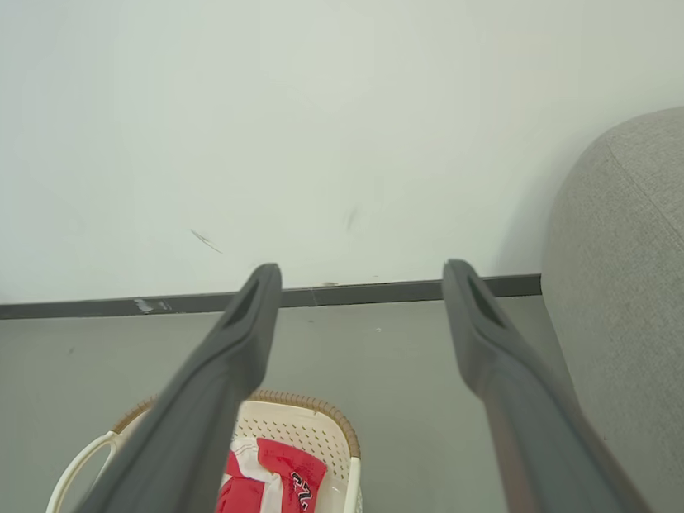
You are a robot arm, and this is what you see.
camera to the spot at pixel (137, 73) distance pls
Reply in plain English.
Looks like 507 mm.
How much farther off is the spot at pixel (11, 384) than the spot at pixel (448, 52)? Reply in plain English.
Approximately 323 mm.
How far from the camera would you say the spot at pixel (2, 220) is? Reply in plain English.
Estimated at 723 mm.
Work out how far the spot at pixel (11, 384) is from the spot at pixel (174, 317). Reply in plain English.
Straight line: 329 mm.
